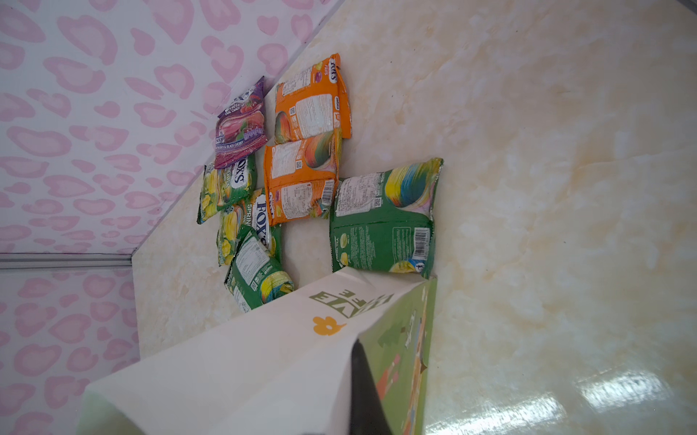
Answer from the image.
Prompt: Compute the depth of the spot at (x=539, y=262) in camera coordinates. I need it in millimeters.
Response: Around 245 mm.

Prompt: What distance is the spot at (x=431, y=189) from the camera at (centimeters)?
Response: 27.7 cm from the camera.

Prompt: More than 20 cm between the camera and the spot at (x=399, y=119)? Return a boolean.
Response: True

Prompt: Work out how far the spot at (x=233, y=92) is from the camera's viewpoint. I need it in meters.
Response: Somewhere near 0.511 m.

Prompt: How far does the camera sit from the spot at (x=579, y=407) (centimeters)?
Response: It's about 22.0 cm away.

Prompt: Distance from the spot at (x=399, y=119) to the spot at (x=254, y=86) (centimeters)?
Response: About 32.7 cm, straight-line.

